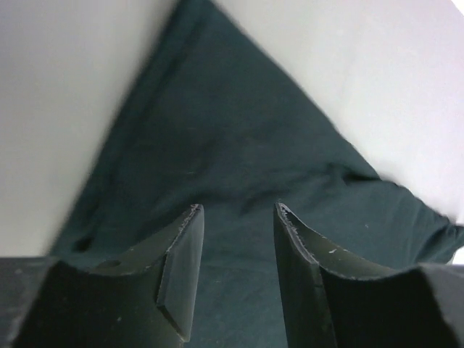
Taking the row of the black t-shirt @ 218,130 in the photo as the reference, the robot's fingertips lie below it.
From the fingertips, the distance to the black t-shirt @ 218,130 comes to 5.5 cm.
